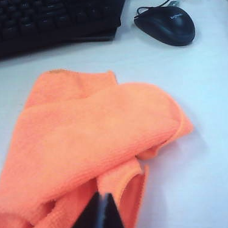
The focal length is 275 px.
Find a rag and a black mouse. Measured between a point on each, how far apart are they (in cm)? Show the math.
Rag: at (95, 140), depth ≈ 22.5 cm
Black mouse: at (166, 24), depth ≈ 39.2 cm
Gap in the image plane ≈ 15.5 cm
Depth gap = 39.2 - 22.5 = 16.7 cm
Distance = sqrt(gap in the image plane^2 + depth gap^2) = sqrt(15.5^2 + 16.7^2) = 22.8 cm
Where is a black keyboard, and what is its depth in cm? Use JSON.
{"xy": [15, 12], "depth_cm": 40.4}
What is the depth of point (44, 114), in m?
0.258
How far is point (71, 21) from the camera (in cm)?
39.2
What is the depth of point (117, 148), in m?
0.215
